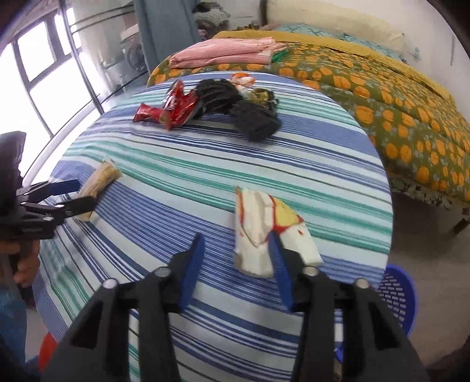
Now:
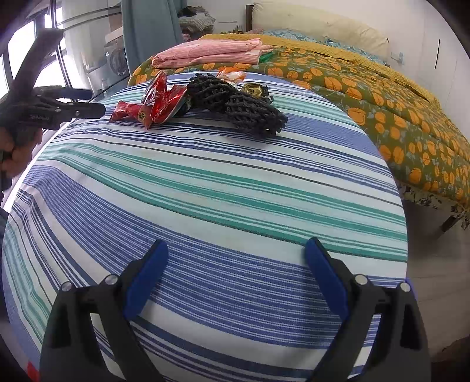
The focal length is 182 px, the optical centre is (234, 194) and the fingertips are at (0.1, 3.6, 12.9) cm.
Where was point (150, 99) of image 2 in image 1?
[170, 105]
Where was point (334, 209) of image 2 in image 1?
[322, 203]
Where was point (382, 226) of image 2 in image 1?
[365, 219]
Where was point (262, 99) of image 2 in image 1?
[266, 103]
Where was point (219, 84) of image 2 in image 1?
[228, 92]
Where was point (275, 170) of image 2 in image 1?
[273, 167]
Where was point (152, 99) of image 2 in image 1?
[172, 105]
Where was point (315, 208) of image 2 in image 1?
[306, 201]
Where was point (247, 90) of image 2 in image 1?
[254, 95]
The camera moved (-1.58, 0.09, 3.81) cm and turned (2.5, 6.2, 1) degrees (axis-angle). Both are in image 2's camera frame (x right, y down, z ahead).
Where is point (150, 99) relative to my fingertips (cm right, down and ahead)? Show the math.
Same point in image 1: (170, 105)
Lens distortion: too large to triangulate
Depth by eye: about 18.3 cm
Right of the camera: about -10.3 cm
Down from the camera: about -11.7 cm
From the fingertips = (right, down, depth) - fingertips = (-10.3, -11.7, 18.3) - (0.1, 3.6, 12.9) = (-10.4, -15.3, 5.4) cm
Between the fingers? no
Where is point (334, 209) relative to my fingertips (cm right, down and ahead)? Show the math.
Same point in image 1: (322, 203)
Lens distortion: too large to triangulate
Depth by eye: about 13.2 cm
Right of the camera: about 8.2 cm
Down from the camera: about 1.2 cm
From the fingertips = (right, down, depth) - fingertips = (8.2, 1.2, 13.2) - (0.1, 3.6, 12.9) = (8.1, -2.4, 0.3) cm
Between the fingers? no
